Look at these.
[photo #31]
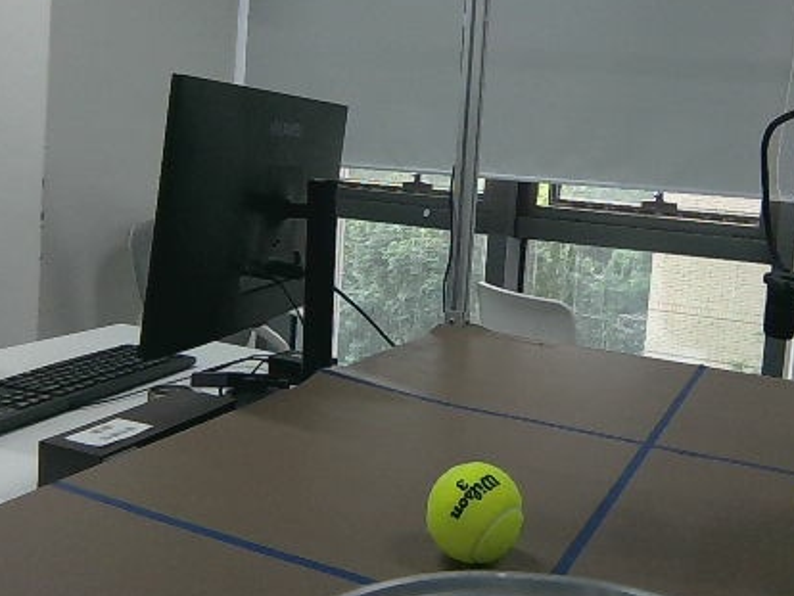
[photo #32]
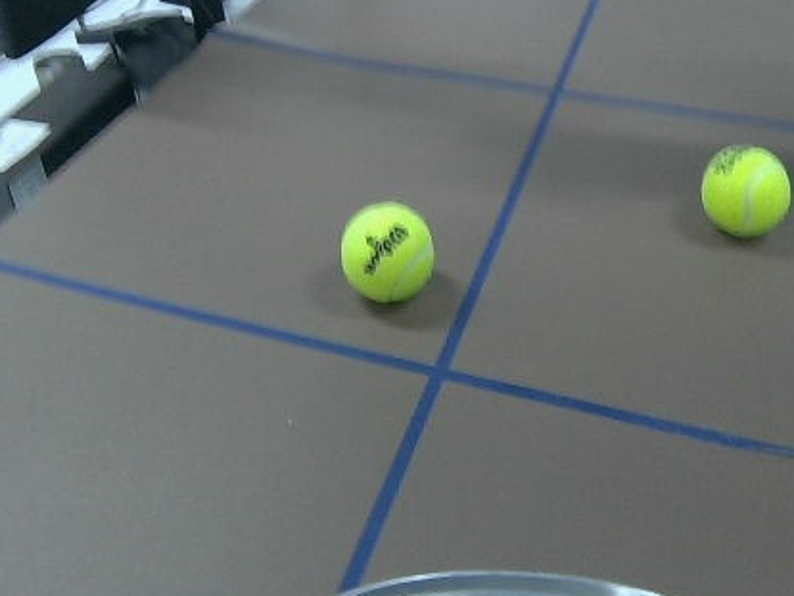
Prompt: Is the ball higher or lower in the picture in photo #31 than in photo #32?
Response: Lower.

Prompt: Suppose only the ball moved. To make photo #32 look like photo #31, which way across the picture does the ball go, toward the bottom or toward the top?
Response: Toward the bottom.

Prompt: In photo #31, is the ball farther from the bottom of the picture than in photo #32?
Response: No.

